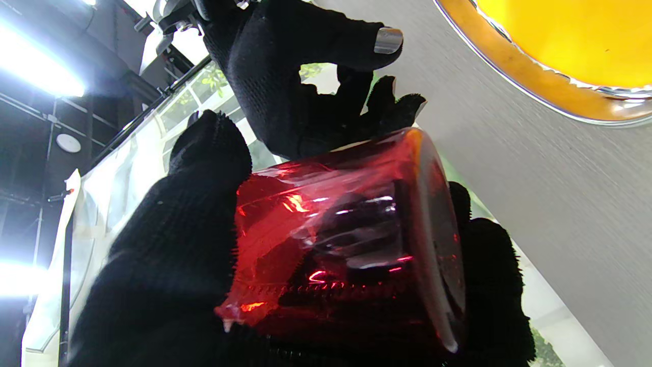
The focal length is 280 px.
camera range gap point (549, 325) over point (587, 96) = 218 millimetres
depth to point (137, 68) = 3577 millimetres
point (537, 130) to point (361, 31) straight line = 179 millimetres
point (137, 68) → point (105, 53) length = 430 millimetres
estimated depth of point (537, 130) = 225 millimetres
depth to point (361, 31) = 142 millimetres
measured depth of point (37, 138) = 2452 millimetres
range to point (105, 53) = 3158 millimetres
